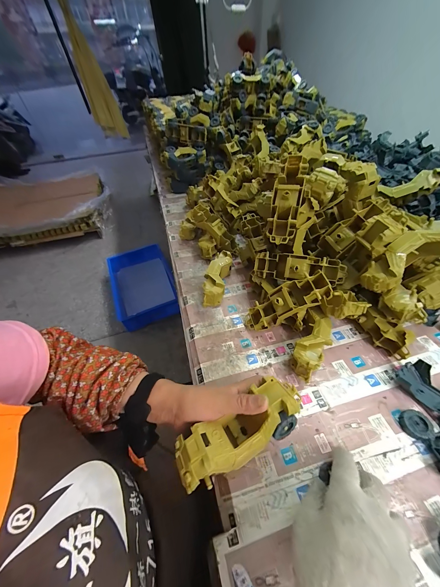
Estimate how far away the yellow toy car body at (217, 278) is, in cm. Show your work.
Edges: (223, 250), (209, 307)
Physical size ~ 14.5 cm
Apparent size = sqrt((223 - 209)**2 + (307 - 250)**2) = 59 px
Focal length ~ 210 px
Depth = focal length * physical size / apparent size = 210 * 14.5 / 59 = 51.6 cm
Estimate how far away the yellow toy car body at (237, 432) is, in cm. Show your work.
Edges: (179, 475), (298, 394)
Physical size ~ 18.5 cm
Apparent size = sqrt((298 - 179)**2 + (475 - 394)**2) = 144 px
Depth = focal length * physical size / apparent size = 210 * 18.5 / 144 = 27.0 cm
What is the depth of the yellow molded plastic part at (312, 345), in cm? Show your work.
Edges: (325, 315), (300, 377)
Physical size ~ 12.4 cm
Apparent size = sqrt((325 - 300)**2 + (377 - 315)**2) = 67 px
Depth = focal length * physical size / apparent size = 210 * 12.4 / 67 = 38.9 cm
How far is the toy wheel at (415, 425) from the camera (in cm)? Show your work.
Edges: (401, 411), (432, 438)
Physical size ~ 6.2 cm
Apparent size = sqrt((432 - 401)**2 + (438 - 411)**2) = 41 px
Depth = focal length * physical size / apparent size = 210 * 6.2 / 41 = 31.8 cm
